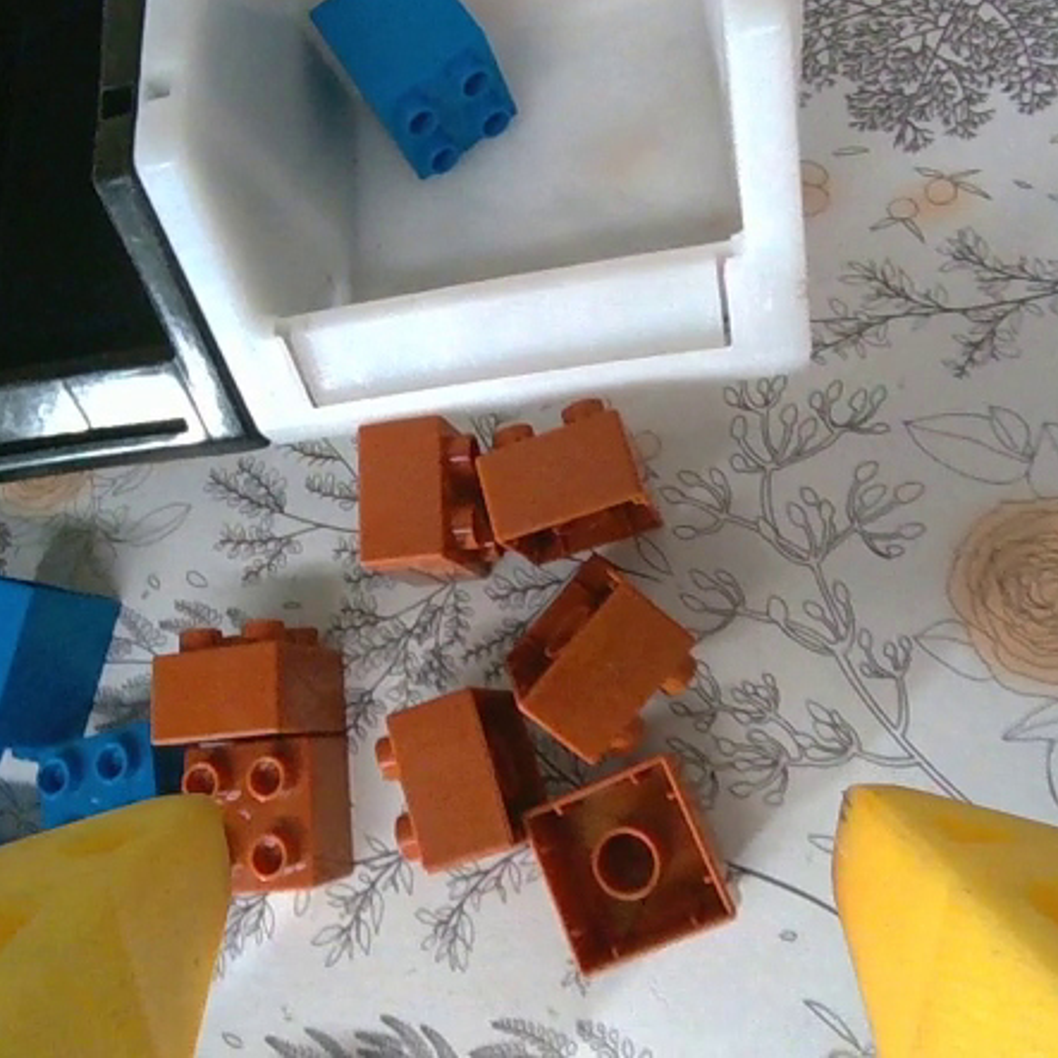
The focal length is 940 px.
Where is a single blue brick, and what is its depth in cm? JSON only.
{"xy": [414, 60], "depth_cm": 22.0}
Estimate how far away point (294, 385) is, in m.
0.20
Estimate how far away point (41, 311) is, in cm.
27.4
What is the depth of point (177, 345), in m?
0.20
